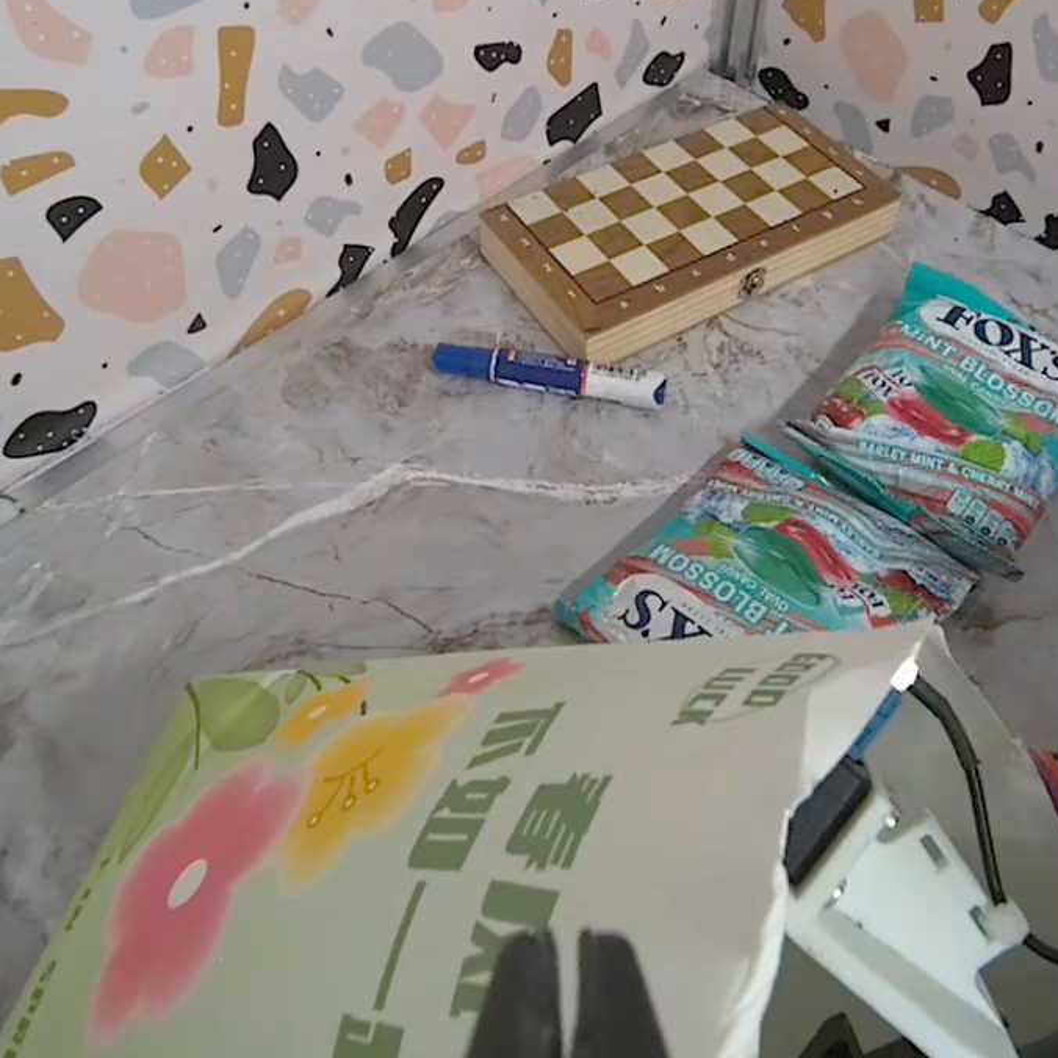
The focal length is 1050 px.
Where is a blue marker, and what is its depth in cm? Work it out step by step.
Pixel: (512, 367)
Edges: (435, 355), (665, 392)
Span in the image = √((665 − 435)² + (392 − 355)²) = 233 px
Actual span ≈ 12.9 cm
Distance from the camera = focal length × actual span / span in the image = 1050 × 12.9 / 233 = 58.1 cm
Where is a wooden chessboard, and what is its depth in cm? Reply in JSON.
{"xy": [731, 210], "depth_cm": 64.8}
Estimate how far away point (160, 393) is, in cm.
59.3
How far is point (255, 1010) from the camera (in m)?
0.194
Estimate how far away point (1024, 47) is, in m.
0.704
